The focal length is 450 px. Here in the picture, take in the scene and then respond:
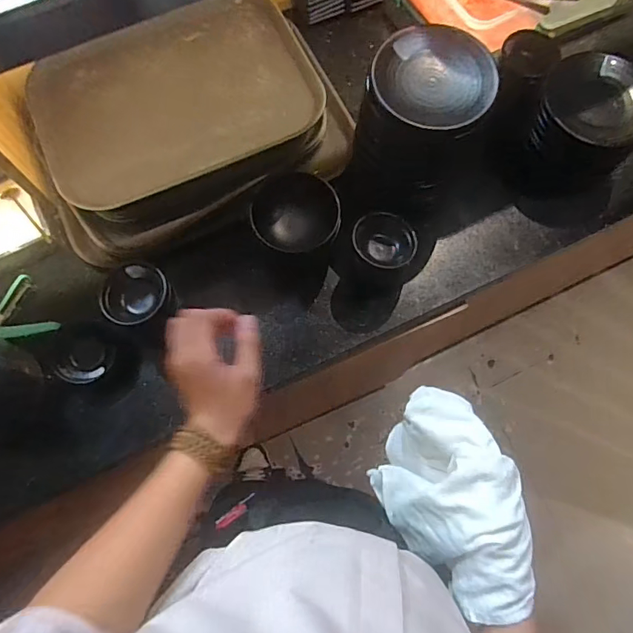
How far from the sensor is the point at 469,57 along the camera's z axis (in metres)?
0.508

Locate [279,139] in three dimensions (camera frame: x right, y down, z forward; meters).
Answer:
(-0.053, -0.250, 0.637)

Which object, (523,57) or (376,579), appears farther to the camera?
(523,57)

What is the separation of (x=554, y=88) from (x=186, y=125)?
0.511m

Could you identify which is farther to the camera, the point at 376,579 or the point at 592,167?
the point at 592,167

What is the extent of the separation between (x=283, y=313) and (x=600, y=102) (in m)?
0.509

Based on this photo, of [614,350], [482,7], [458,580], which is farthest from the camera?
[614,350]

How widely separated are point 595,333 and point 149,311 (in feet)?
5.035

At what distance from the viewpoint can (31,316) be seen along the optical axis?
2.074ft

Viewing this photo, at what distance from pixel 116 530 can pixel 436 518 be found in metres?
0.299

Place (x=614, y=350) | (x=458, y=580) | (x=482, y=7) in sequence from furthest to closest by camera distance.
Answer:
(x=614, y=350), (x=482, y=7), (x=458, y=580)

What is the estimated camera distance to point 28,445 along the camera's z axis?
571 mm

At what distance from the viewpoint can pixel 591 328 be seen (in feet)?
5.086

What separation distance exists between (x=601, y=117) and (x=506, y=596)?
0.589m

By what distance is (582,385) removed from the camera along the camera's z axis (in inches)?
61.86

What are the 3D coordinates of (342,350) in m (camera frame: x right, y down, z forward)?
(0.036, 0.046, 0.619)

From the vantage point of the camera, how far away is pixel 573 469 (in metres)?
1.575

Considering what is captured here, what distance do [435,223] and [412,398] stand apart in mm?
278

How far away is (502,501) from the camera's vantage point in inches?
16.36

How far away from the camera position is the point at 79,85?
671 mm

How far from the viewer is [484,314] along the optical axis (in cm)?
141.6

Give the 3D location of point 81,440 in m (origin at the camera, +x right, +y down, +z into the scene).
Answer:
(-0.313, 0.165, 0.600)
